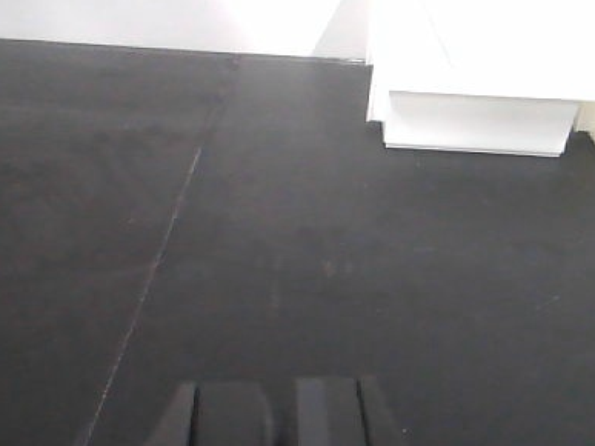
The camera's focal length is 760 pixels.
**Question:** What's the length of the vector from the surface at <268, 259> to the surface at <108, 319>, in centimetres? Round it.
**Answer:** 10 cm

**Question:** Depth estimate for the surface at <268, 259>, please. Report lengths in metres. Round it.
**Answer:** 0.44 m

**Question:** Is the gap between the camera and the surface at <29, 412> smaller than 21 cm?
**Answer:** nope

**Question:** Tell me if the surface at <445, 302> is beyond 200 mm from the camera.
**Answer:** yep

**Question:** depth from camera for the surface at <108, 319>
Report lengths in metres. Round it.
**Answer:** 0.38 m

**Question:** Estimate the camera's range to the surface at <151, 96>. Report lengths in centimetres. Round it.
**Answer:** 65 cm

